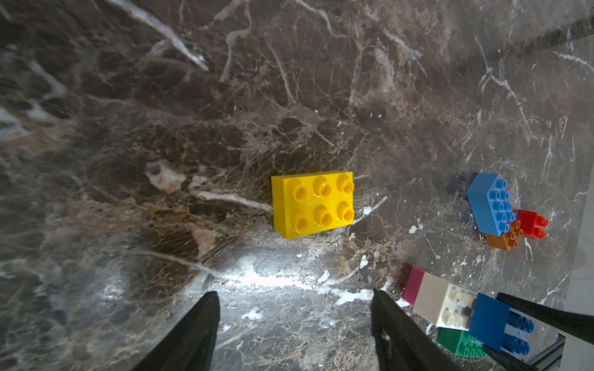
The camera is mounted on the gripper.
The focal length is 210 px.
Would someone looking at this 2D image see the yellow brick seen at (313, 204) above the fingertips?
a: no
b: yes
b
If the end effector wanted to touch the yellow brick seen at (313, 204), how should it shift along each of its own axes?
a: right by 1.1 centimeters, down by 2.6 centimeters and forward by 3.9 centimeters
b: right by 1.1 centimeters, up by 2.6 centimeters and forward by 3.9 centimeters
b
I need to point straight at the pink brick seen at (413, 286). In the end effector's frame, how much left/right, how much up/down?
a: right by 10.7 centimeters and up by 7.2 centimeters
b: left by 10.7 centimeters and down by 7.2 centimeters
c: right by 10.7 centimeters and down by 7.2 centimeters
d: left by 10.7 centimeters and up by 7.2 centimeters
c
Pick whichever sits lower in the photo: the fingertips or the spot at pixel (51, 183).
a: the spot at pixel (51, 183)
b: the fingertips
b
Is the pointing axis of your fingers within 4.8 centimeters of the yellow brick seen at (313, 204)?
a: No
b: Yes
b
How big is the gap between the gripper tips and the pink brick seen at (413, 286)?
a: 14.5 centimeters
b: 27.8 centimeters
a
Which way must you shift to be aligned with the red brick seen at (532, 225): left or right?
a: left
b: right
b
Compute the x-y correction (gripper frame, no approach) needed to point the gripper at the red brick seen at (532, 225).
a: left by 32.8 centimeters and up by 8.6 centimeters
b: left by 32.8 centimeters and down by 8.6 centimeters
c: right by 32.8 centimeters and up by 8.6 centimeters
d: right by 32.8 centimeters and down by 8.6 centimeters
d
